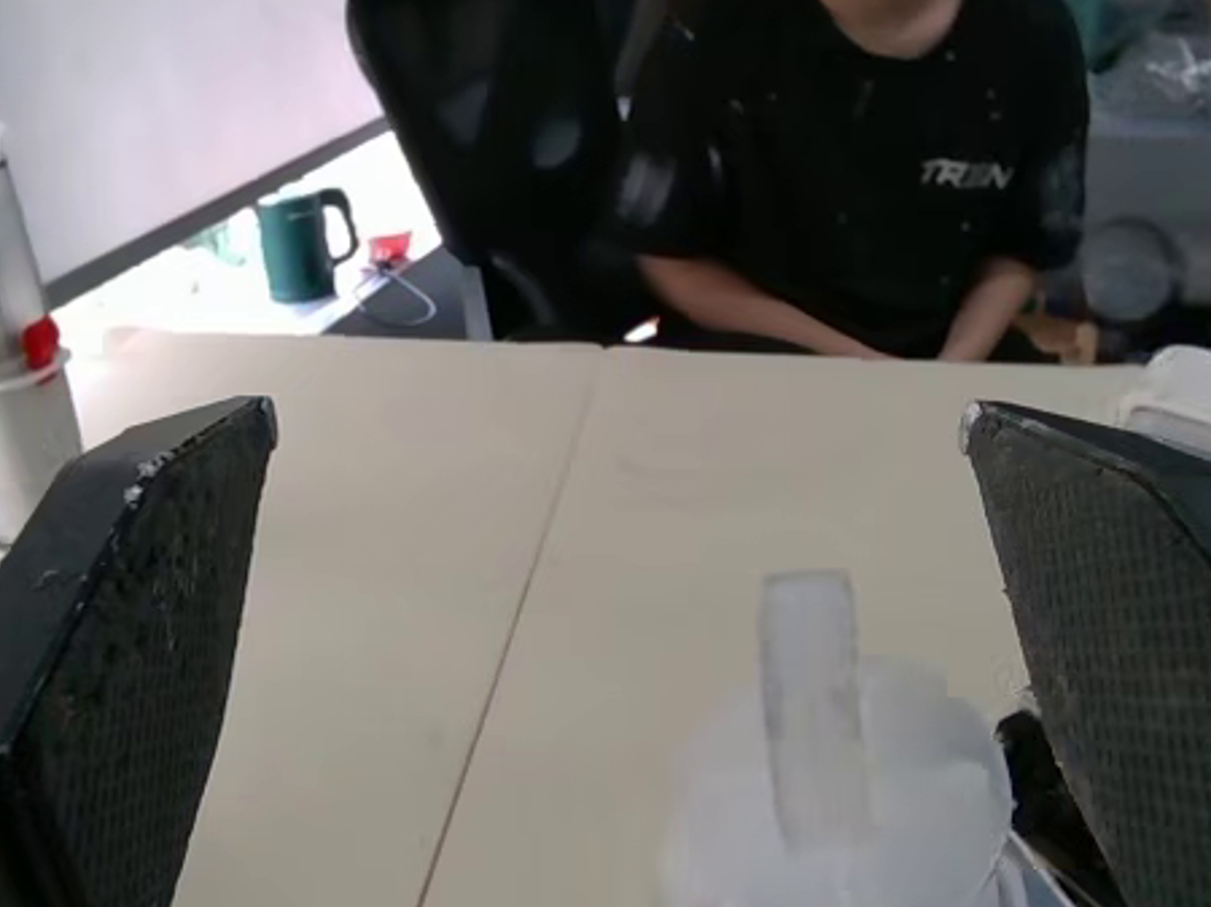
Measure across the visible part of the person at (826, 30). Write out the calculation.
Actual size ≈ 34.4 cm
Edge pixels: (681, 26), (1077, 38)
Size in the image = √((1077 − 681)² + (38 − 26)²) = 396 px
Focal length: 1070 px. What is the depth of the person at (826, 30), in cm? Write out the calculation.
Depth = focal length × actual size ÷ size in the image = 1070 × 34.4 ÷ 396 = 92.9 cm
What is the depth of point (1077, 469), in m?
0.082
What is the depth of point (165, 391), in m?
0.692
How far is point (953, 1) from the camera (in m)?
0.896
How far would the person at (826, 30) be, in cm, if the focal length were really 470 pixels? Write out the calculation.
Depth = focal length × actual size ÷ size in the image = 470 × 34.4 ÷ 396 = 40.8 cm
